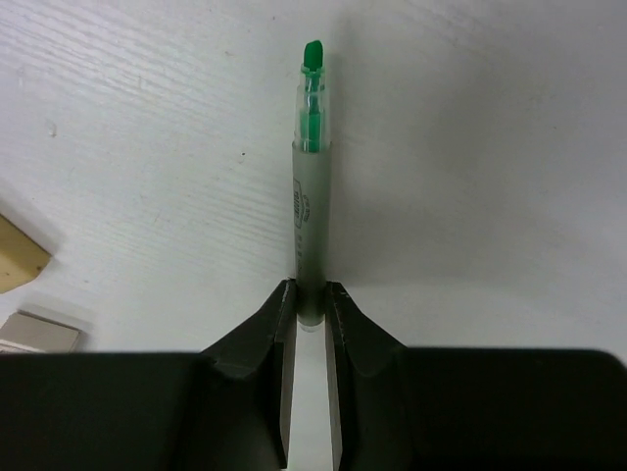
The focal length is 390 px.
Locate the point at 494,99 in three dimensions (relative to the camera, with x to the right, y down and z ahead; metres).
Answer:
(0.051, -0.037, 0.105)

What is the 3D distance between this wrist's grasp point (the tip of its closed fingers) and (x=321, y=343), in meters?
0.045

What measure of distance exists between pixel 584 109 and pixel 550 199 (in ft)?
0.100

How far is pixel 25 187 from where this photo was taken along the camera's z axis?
0.131m

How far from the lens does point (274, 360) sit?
0.075 meters

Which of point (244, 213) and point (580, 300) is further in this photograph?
point (580, 300)

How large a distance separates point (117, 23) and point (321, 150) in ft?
0.200

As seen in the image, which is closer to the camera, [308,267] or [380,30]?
[380,30]

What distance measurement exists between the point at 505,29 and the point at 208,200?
99 millimetres

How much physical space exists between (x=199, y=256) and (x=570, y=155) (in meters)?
0.130

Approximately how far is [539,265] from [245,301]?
0.117 m

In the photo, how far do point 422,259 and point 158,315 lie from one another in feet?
0.385

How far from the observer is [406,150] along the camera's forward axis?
4.58 inches

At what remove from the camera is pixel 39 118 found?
114 mm

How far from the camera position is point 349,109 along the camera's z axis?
0.109 meters

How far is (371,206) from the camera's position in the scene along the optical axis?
130 mm

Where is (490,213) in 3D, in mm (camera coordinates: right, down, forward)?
(61, -7, 130)

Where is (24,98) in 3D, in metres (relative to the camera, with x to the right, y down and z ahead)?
(-0.082, -0.039, 0.110)

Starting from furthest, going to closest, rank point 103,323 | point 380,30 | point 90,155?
point 103,323 > point 90,155 > point 380,30

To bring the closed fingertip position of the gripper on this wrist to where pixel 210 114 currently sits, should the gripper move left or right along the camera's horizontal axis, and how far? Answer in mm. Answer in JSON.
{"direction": "left", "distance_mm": 29}

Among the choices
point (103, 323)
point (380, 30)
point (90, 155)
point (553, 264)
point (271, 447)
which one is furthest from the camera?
point (103, 323)

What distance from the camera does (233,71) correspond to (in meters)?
0.103

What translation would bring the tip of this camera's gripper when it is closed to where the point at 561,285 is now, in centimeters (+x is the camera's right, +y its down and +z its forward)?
(10.0, -0.1, 0.2)

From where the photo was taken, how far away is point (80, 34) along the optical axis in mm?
99

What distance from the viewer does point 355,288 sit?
157mm

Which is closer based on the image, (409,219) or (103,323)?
(409,219)

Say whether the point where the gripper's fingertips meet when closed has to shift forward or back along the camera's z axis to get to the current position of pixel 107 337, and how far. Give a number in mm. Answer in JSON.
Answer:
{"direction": "forward", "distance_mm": 37}
